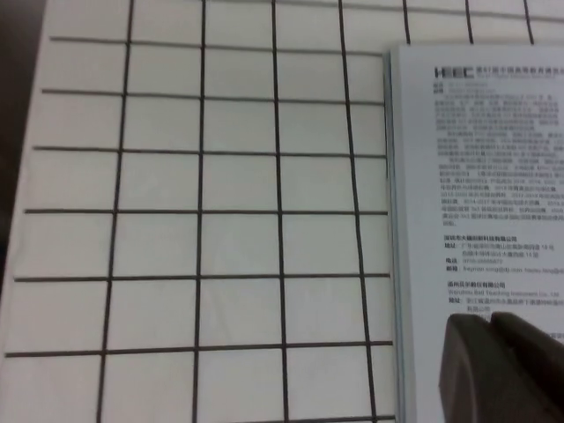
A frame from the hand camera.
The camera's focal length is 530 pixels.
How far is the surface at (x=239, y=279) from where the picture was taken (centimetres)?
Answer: ~34.4 cm
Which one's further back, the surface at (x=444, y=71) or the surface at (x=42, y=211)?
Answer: the surface at (x=444, y=71)
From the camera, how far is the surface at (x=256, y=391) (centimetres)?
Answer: ~31.9 cm
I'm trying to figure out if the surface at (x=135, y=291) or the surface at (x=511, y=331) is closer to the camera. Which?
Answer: the surface at (x=511, y=331)
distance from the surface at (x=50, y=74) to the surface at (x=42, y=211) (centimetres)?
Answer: ~10.8 cm
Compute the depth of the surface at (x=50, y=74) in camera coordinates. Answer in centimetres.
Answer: ~38.6 cm
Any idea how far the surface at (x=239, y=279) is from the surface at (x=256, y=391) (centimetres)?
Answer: ~7.0 cm
